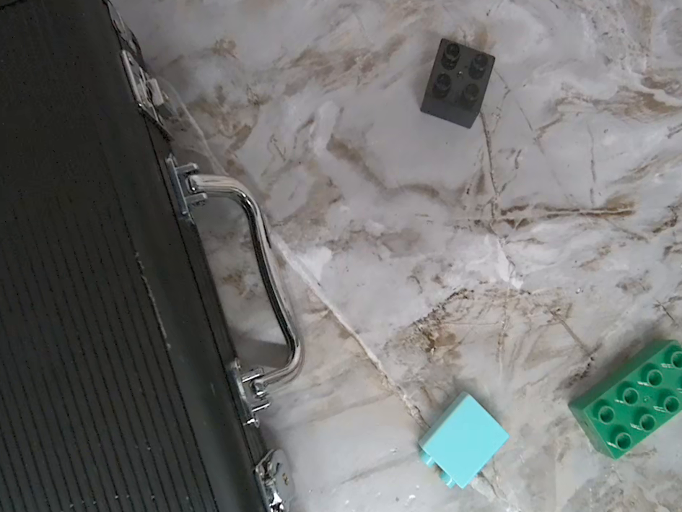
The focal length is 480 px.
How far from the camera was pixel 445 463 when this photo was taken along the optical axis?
251mm

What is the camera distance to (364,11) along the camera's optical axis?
1.006ft

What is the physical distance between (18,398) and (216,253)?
0.12 meters

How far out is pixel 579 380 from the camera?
27.0cm

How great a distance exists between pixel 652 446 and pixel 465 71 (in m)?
0.23

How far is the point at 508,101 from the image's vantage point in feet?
0.97

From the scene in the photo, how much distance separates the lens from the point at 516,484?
0.26 meters

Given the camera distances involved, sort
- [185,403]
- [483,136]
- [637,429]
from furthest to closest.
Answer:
[483,136] → [637,429] → [185,403]

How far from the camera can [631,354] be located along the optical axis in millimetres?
271

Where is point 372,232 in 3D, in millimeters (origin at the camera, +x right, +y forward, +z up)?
(19, 287, 11)

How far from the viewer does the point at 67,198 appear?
22.9 centimetres

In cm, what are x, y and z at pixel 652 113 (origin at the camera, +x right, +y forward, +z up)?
(18.6, 29.3, 7.8)

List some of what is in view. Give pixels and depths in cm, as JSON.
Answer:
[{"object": "dark green brick", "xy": [640, 396], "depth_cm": 24.9}, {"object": "black brick", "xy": [457, 82], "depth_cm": 27.9}, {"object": "light blue brick", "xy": [463, 438], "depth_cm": 25.3}]

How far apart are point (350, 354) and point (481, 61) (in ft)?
0.55

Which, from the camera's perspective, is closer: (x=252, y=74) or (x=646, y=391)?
(x=646, y=391)

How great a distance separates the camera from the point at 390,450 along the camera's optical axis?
0.877 ft

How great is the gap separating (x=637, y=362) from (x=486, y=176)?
0.13m

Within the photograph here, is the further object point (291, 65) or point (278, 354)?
point (291, 65)
